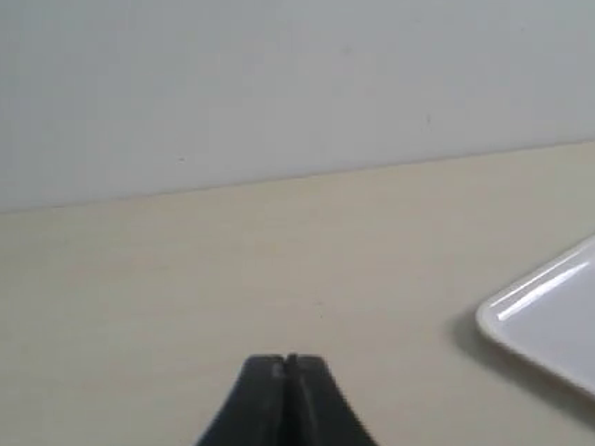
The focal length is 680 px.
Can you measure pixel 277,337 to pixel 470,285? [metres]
The distance is about 0.150 m.
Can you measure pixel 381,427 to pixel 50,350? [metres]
The distance is about 0.240 m.
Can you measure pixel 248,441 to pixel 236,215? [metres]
The distance is about 0.563 m.
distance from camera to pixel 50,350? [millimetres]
It's about 482 mm away.
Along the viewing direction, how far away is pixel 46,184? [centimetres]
I'd estimate 68.0 cm.
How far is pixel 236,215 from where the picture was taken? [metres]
It's about 0.646 m away.
